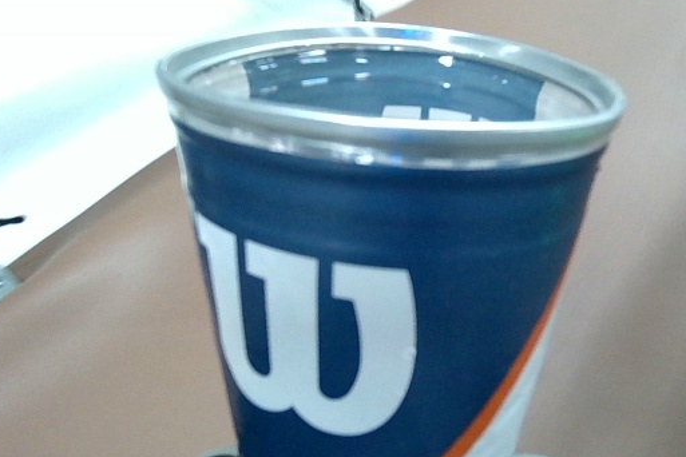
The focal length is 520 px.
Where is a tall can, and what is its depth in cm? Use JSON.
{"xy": [388, 177], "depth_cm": 6.7}
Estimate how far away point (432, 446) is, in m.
0.09
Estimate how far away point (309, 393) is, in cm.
8.4
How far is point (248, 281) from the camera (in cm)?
7.9
